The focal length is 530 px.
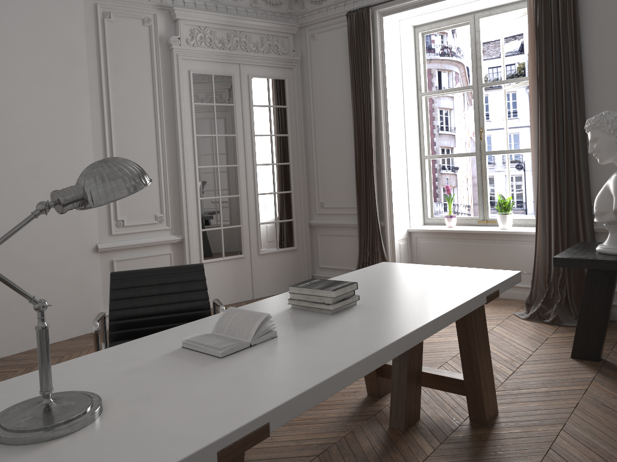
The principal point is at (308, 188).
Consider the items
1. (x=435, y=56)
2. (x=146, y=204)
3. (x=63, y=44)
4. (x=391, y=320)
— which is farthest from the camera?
(x=435, y=56)

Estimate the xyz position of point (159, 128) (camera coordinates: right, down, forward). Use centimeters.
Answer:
(-152, -60, 541)

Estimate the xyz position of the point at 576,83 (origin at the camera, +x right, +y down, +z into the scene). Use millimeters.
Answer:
(2251, -880, 4475)

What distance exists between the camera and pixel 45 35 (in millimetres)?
4722

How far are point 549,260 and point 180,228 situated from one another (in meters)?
3.54

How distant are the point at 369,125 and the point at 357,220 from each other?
3.46ft

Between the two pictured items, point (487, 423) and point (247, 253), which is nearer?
point (487, 423)

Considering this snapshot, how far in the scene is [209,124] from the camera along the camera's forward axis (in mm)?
5679

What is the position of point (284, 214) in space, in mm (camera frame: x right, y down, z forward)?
(-278, 311, 6216)

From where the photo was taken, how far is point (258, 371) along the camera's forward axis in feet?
5.52

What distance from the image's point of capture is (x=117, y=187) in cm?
147

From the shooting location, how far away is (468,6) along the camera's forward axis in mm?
5551

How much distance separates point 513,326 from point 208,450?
12.4 feet

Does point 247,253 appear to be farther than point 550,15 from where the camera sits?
Yes

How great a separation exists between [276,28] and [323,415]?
175 inches

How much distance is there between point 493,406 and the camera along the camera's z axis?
2850 mm

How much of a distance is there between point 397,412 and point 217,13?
4.41 metres

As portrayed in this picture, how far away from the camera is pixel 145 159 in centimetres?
533

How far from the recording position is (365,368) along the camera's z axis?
1752 mm

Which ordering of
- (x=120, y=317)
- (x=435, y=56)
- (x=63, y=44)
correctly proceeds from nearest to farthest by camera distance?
(x=120, y=317) → (x=63, y=44) → (x=435, y=56)

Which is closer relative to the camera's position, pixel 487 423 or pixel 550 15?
pixel 487 423

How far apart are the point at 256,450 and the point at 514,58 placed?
7389 mm

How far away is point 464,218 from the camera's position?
5939 millimetres
